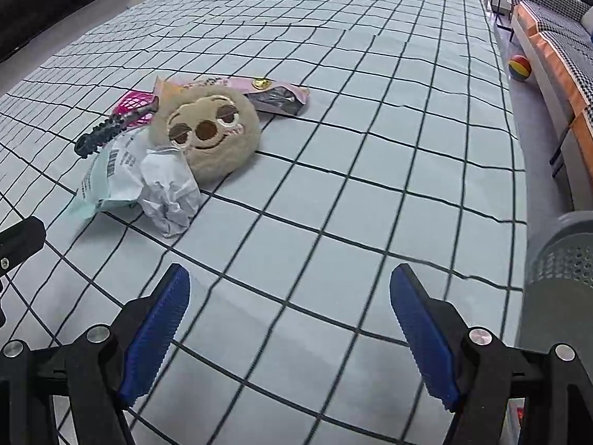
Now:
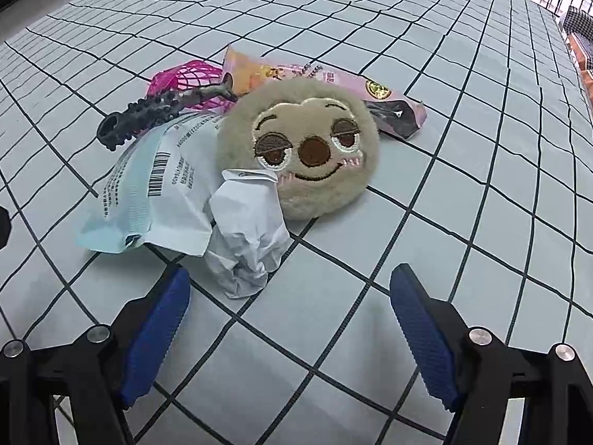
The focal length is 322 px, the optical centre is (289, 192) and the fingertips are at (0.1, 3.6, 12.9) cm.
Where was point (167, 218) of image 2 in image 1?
[118, 186]
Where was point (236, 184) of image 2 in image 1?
[154, 155]
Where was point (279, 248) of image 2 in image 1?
[190, 194]
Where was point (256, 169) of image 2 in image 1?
[171, 148]
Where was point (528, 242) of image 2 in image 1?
[408, 167]
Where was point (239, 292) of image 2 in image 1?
[170, 231]
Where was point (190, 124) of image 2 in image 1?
[132, 132]
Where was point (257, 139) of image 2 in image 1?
[169, 130]
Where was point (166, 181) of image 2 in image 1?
[116, 165]
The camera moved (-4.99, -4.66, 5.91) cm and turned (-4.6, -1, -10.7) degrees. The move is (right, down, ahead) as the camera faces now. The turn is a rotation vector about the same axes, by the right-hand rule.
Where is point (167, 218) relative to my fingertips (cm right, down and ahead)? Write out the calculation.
Same point in image 1: (118, 186)
Lens distortion: too large to triangulate
Depth by eye ≈ 11.5 cm
Right of the camera ≈ -4.6 cm
Down from the camera ≈ 1.0 cm
From the fingertips = (right, down, depth) - fingertips = (-4.6, 1.0, 11.5) - (0.1, 3.6, 12.9) = (-4.7, -2.6, -1.4) cm
Between the fingers? no
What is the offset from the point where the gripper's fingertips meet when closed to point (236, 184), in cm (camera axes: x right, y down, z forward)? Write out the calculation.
Same point in image 1: (154, 155)
Lens distortion: small
Corrected for the turn = (154, 155) rotated by (4.6, 1, 10.7) degrees = (170, 105)
Parallax in y = 105 - 184 = -79 px
Pixels from centre = 105 - 192 = -87 px
Depth = (focal length × move down - pixels from centre × move ahead) / parallax = (322 × (-4.66) - (-87) × 5.91) / (-79) = (-1500.52 - (-514.17)) / (-79) = -986.35 / (-79) = 12.5 cm
Right of the camera = (x - centre x) × depth / focal length = (236 - 289) × 12.5 / 322 = -2.1 cm
Down from the camera = (y - centre y) × depth / focal length = (184 - 192) × 12.5 / 322 = -0.3 cm
From the fingertips = (right, down, depth) - fingertips = (-2.1, -0.3, 12.5) - (0.1, 3.6, 12.9) = (-2.2, -3.9, -0.4) cm
Between the fingers? no
